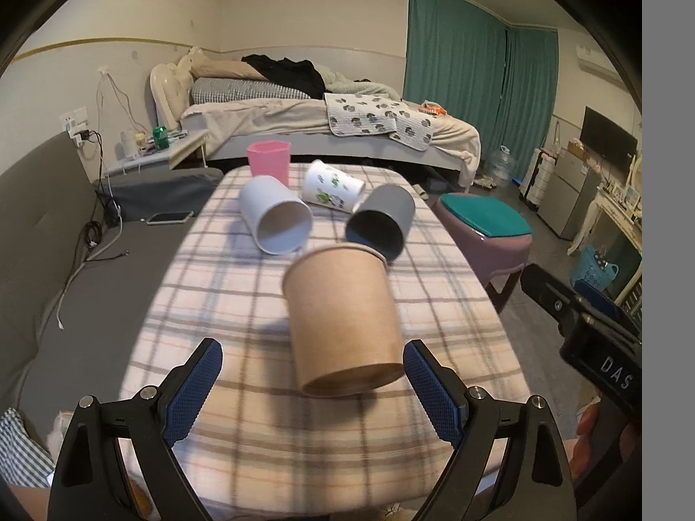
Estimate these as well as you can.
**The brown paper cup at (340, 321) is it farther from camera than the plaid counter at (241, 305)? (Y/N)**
N

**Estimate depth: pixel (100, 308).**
44.5 cm

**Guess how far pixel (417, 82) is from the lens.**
208.7 cm

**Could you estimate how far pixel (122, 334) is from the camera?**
40.8 cm

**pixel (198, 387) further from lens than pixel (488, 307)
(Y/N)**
N

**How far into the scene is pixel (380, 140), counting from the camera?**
128.6 cm

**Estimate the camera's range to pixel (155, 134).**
76.1 cm

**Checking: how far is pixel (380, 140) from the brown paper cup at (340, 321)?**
147.1 cm

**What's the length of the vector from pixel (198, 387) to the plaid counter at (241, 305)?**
16.0 cm

